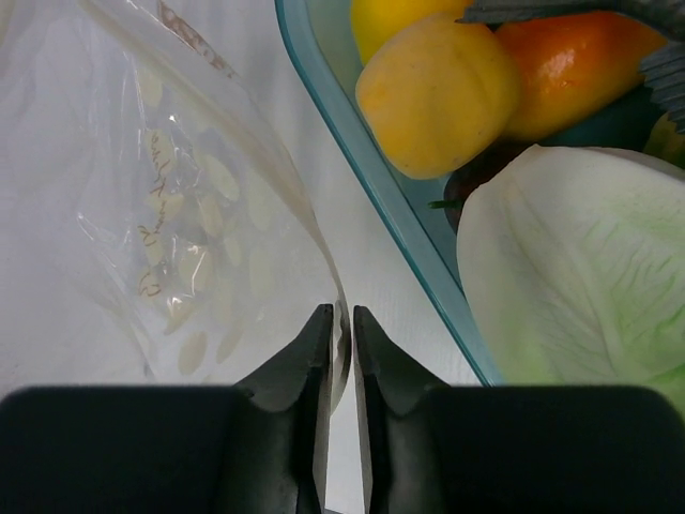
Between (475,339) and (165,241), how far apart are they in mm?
238

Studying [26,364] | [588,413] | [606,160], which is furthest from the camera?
[26,364]

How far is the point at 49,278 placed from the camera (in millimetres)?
353

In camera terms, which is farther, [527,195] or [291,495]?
[527,195]

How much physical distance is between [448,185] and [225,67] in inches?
7.32

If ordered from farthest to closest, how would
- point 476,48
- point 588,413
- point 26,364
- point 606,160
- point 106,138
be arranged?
point 26,364 > point 106,138 > point 476,48 > point 606,160 > point 588,413

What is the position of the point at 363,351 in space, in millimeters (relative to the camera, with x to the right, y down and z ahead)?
(4, 22, 103)

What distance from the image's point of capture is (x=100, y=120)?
0.315m

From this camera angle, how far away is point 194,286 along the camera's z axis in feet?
1.029

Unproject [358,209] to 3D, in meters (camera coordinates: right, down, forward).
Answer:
(0.007, -0.034, 0.272)

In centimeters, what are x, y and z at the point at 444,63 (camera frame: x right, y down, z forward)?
(3.6, -7.2, 15.1)

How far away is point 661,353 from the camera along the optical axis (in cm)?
11.2

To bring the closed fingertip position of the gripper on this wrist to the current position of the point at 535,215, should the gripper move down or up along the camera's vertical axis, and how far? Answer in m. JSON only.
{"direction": "up", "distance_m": 0.034}

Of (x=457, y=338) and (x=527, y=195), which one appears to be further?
(x=457, y=338)

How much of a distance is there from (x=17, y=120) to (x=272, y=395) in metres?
0.390

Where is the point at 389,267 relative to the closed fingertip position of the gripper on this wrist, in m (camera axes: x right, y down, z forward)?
(0.029, -0.016, 0.122)

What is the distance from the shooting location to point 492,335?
159 millimetres

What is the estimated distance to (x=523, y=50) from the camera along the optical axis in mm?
179

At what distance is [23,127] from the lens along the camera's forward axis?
1.100 feet

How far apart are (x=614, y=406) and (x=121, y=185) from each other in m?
0.350

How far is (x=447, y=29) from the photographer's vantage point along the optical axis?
0.154 metres

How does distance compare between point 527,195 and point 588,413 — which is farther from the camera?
point 527,195

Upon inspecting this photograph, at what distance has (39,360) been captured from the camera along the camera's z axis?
1.209ft

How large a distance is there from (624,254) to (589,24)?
0.109 meters

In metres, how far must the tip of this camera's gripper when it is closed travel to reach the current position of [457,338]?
0.062

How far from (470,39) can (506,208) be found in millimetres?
65

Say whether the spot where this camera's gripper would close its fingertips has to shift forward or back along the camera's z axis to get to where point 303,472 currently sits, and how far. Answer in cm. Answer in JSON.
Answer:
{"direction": "back", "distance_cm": 8.1}
